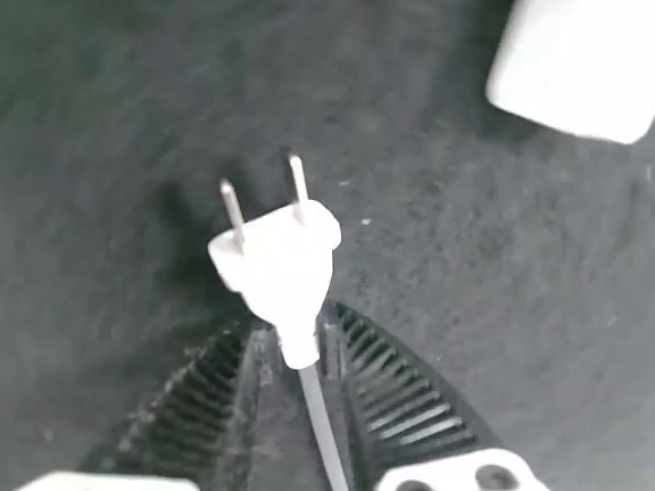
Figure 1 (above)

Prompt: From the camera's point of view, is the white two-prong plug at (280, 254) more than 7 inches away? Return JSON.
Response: {"value": false}

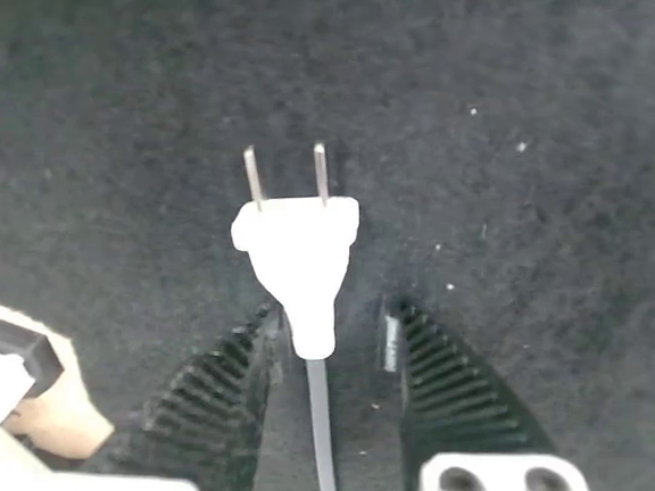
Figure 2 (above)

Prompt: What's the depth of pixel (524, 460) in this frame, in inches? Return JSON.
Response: {"value_in": 3.1}

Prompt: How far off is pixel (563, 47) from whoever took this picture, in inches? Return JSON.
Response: {"value_in": 3.5}

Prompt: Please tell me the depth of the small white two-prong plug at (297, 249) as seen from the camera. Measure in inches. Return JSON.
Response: {"value_in": 4.2}

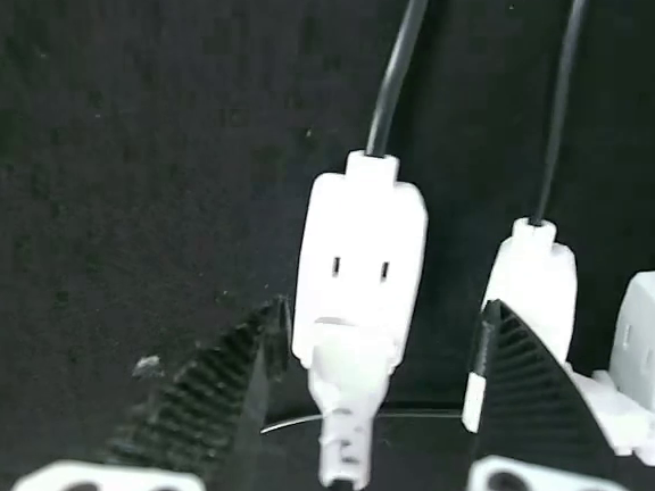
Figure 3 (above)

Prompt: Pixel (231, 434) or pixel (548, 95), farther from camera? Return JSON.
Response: {"value": "pixel (548, 95)"}

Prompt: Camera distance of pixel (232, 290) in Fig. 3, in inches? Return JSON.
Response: {"value_in": 5.9}

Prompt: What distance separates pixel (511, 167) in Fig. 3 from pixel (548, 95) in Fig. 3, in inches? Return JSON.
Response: {"value_in": 0.7}

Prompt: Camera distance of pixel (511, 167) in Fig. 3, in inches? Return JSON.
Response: {"value_in": 5.1}

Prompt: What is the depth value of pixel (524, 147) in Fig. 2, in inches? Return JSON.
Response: {"value_in": 3.9}

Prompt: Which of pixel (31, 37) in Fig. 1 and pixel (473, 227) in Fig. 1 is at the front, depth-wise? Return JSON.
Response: {"value": "pixel (31, 37) in Fig. 1"}

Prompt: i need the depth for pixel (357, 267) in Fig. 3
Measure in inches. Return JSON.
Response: {"value_in": 4.9}

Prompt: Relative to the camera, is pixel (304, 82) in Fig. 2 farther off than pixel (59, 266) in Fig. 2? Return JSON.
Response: {"value": false}

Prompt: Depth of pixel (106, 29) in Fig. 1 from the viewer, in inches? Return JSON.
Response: {"value_in": 3.1}

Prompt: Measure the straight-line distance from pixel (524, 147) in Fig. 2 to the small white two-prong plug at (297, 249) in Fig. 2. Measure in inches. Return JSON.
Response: {"value_in": 1.9}

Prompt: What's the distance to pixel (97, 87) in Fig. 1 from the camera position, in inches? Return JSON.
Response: {"value_in": 3.2}

